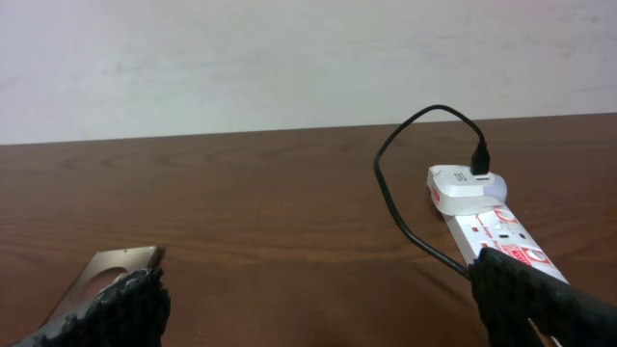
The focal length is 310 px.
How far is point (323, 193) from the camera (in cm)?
42.2
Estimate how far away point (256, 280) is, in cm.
30.5
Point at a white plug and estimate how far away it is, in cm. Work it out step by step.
Location: (468, 194)
Opposite edges: (467, 167), (467, 214)
Apparent span = 214 - 167 = 47 px
Actual span ≈ 5.1 cm
Distance from the camera = focal length · actual span / apparent span = 310 · 5.1 / 47 = 33.6 cm
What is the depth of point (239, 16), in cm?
52.6
